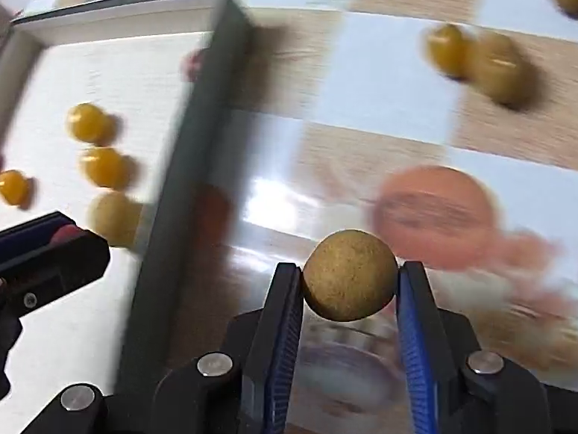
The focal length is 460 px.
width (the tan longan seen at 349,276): 24 mm
